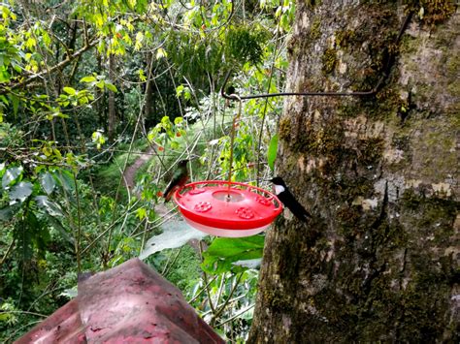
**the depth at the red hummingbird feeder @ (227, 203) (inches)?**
Approximately 41.7 in.

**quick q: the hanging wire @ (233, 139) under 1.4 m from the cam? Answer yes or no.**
Yes.

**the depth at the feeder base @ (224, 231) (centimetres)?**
Approximately 104.1 cm.

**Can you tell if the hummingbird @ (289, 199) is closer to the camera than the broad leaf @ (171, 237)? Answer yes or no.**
Yes.

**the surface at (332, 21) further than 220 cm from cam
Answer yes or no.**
No.

